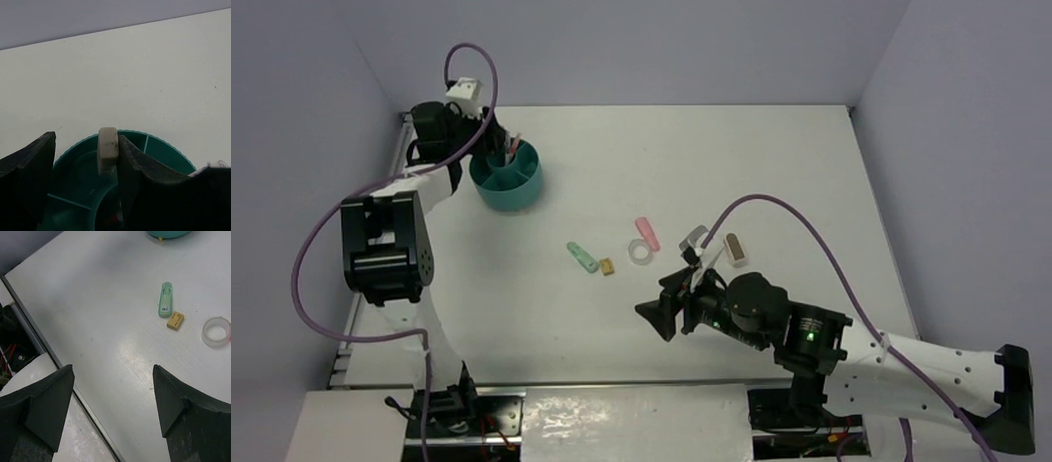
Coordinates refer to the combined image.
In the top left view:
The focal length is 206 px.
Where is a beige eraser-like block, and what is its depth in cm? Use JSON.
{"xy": [107, 150], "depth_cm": 12.5}
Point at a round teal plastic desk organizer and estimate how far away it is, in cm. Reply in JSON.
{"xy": [74, 189], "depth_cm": 19.1}
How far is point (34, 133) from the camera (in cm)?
27.3
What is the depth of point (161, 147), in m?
0.186
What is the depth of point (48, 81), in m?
0.302
